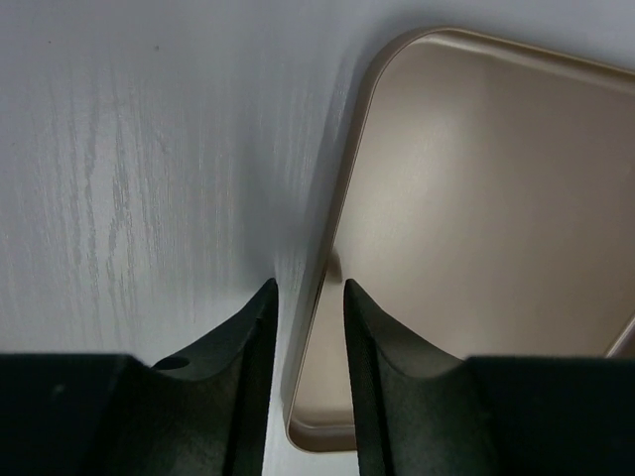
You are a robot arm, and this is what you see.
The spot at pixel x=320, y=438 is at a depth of 20.1cm.
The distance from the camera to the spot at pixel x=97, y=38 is 10.4cm.
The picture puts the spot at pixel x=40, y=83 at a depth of 10.6cm.
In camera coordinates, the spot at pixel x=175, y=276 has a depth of 14.3cm.
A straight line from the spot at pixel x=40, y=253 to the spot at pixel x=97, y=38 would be 7.2cm long.
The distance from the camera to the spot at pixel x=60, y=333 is 14.5cm.
